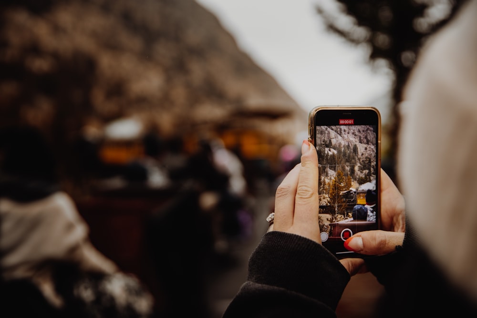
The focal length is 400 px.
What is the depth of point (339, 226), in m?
0.390
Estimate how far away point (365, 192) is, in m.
0.394
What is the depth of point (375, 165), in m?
0.392
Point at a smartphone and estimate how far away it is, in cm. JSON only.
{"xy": [347, 172], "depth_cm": 38.8}
